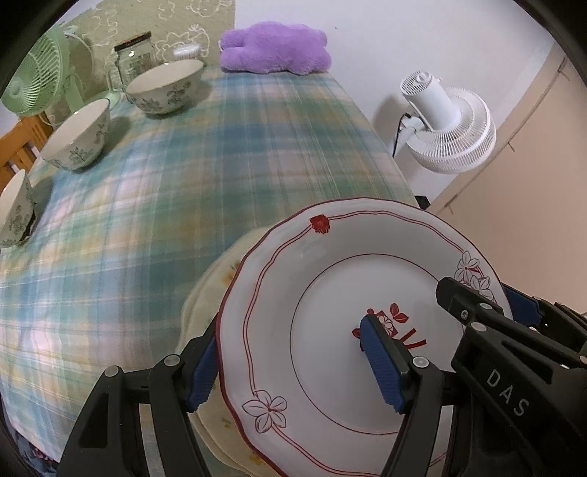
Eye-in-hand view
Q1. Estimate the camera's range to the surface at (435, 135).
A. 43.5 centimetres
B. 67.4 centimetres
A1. A

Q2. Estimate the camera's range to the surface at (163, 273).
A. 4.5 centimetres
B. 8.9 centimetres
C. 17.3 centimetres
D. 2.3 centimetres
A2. C

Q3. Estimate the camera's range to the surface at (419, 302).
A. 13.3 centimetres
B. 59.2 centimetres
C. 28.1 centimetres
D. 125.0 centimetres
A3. A

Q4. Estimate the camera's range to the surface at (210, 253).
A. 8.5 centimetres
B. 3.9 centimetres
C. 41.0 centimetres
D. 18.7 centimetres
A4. D

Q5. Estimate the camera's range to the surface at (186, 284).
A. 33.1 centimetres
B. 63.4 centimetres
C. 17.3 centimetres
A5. C

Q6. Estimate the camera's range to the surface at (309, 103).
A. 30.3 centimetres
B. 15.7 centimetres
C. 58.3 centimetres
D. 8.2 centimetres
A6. A

